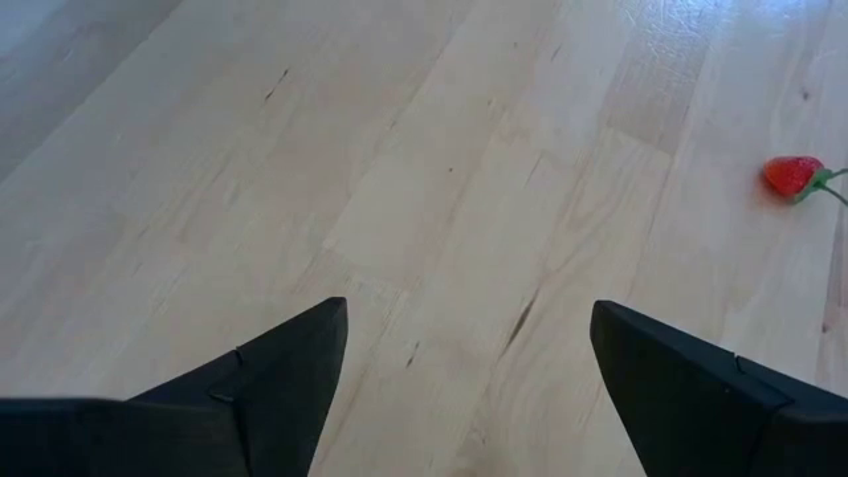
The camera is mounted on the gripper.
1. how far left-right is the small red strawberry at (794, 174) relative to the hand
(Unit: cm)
My estimate is 18.2cm right.
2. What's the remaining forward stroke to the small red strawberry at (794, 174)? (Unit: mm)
126mm more.
